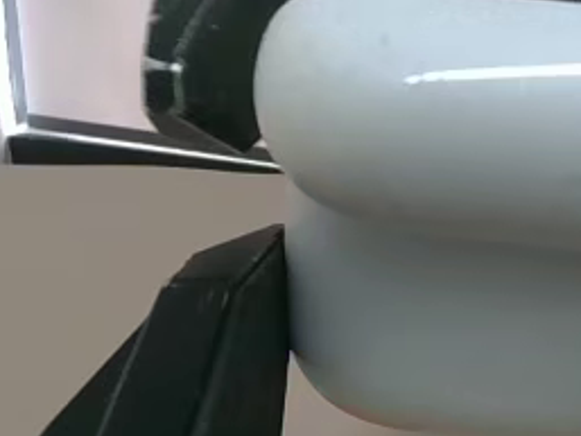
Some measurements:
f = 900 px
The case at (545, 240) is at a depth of 8 cm.
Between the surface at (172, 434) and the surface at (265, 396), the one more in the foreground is the surface at (172, 434).
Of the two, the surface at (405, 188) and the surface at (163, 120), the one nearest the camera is the surface at (405, 188).
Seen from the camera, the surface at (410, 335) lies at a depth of 9 cm.
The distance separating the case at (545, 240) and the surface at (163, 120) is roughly 5 cm.
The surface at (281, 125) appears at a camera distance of 8 cm.
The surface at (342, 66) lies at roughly 8 cm from the camera.
